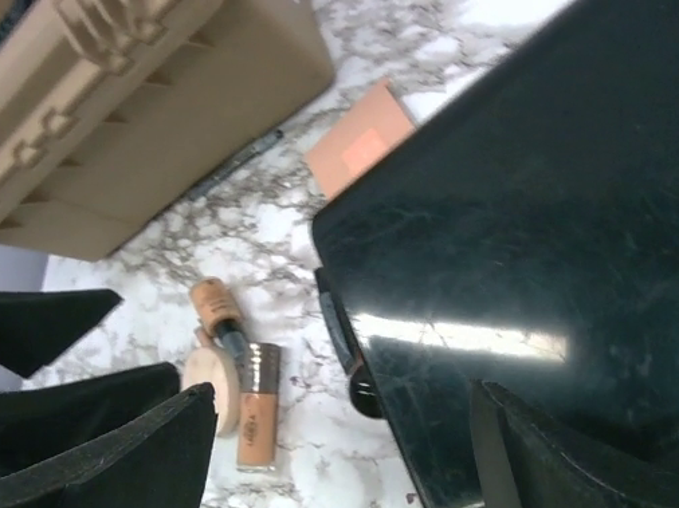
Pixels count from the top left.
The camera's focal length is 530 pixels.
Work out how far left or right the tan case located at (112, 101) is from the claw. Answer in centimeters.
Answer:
Should be 19.9 cm to the left.
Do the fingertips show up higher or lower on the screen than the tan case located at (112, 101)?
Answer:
The fingertips are lower in the image.
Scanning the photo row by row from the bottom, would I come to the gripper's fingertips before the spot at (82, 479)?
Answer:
No.
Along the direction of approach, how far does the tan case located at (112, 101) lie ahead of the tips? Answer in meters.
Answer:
Around 0.335 m to go.
